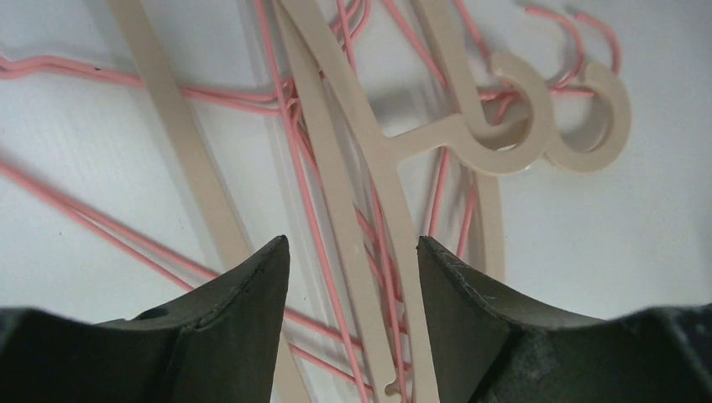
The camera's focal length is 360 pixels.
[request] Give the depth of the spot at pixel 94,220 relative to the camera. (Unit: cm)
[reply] 21.3cm.
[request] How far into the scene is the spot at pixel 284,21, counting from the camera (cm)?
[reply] 22.0cm.
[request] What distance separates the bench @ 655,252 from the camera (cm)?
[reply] 28.7cm.
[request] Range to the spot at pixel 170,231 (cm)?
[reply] 22.2cm.
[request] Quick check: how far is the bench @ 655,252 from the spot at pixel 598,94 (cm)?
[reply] 13.7cm.
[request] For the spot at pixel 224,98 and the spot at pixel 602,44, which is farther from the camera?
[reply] The spot at pixel 602,44.
